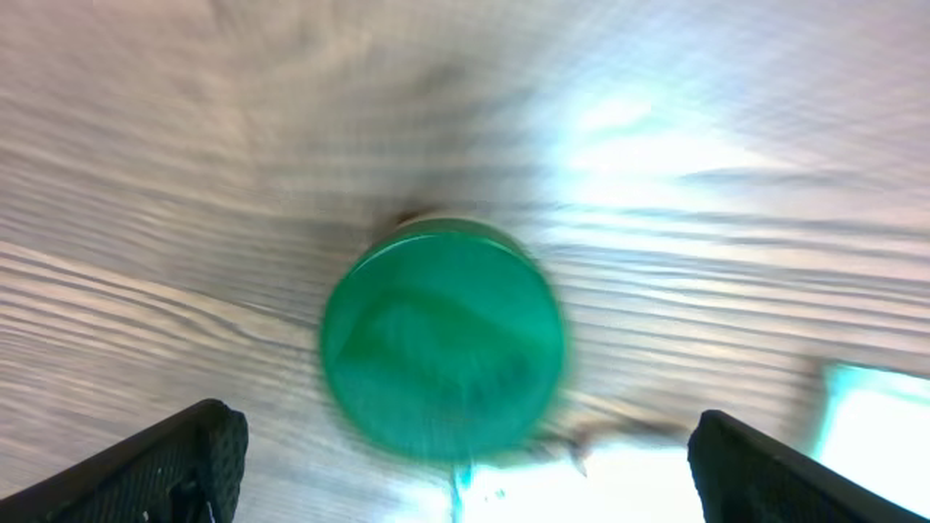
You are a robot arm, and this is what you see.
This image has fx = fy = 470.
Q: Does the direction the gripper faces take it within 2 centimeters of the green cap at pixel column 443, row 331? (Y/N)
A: Y
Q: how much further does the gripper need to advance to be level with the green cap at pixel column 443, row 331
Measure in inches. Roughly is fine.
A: About 1 inch
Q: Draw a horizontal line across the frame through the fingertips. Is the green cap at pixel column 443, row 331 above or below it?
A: Above
